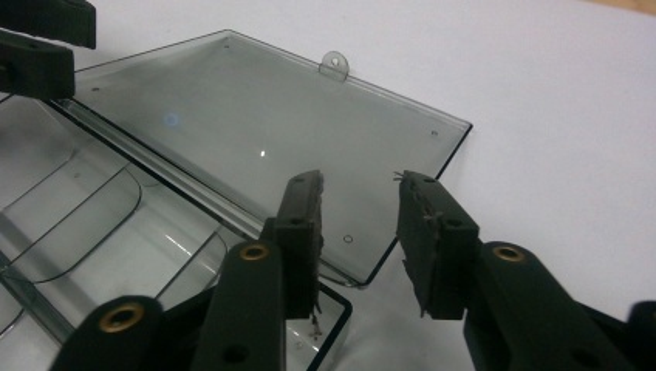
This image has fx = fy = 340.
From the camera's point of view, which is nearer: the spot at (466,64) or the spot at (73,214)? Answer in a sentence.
Pretty sure it's the spot at (73,214).
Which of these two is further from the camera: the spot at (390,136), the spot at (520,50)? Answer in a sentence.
The spot at (520,50) sits farther back.
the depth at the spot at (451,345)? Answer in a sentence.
The depth is 12.9 centimetres.
